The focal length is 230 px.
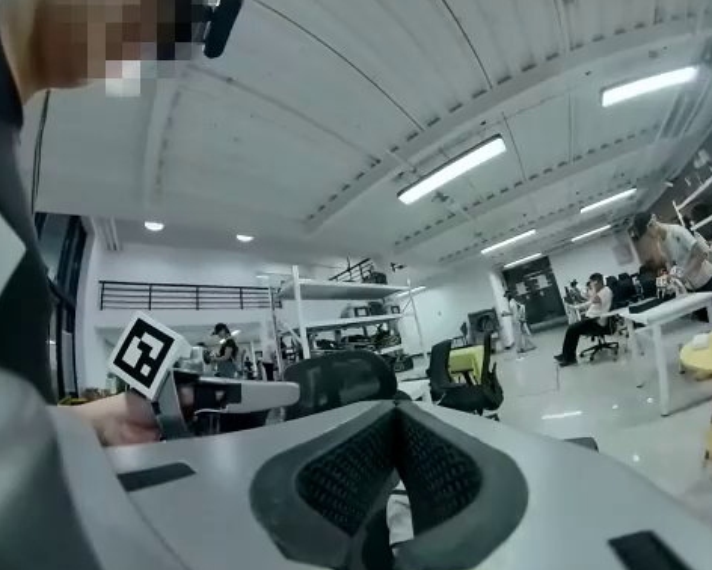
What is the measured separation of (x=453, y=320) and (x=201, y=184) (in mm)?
5311

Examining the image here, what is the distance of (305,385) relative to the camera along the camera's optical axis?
549 millimetres

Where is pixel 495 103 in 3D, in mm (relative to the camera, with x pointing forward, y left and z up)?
(1376, -1086, 1539)

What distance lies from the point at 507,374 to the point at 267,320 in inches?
291.30

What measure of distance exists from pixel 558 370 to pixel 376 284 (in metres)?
3.084

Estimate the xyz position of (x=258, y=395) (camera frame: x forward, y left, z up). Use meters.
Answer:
(0.212, 0.100, -0.109)

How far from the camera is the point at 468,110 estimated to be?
61.30 inches

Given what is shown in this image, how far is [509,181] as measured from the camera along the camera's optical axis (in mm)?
2759

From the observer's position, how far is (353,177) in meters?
2.498

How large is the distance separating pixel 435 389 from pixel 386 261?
102.38 inches

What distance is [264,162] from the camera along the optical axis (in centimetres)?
207.2

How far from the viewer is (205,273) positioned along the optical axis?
22.433 feet

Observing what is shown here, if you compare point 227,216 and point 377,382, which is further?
point 227,216

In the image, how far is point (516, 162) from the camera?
2332 mm

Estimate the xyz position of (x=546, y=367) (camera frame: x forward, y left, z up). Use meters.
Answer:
(2.840, -3.106, -1.385)

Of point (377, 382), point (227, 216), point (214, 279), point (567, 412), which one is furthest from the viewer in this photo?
point (214, 279)

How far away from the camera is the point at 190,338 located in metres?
6.374

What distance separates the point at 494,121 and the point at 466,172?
85.2cm

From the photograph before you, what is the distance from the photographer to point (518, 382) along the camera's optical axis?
2739 mm

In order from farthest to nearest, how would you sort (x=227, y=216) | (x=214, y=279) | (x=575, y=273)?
(x=214, y=279) > (x=575, y=273) > (x=227, y=216)

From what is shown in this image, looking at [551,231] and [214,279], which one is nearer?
[551,231]

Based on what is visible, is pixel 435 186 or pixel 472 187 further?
pixel 472 187

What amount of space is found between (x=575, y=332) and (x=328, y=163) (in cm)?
416.8
